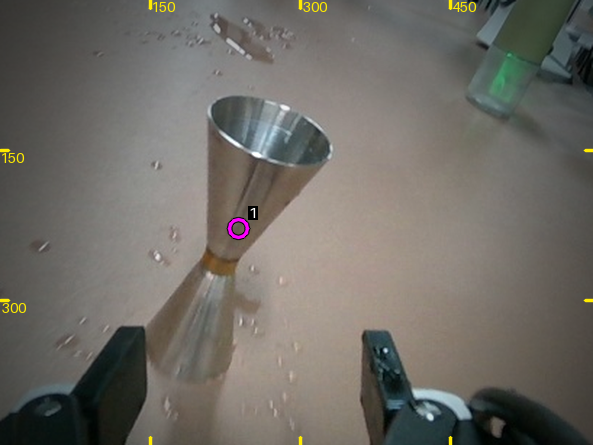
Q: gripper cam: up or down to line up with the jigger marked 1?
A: Up.
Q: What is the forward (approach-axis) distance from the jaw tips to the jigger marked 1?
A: 5 centimetres.
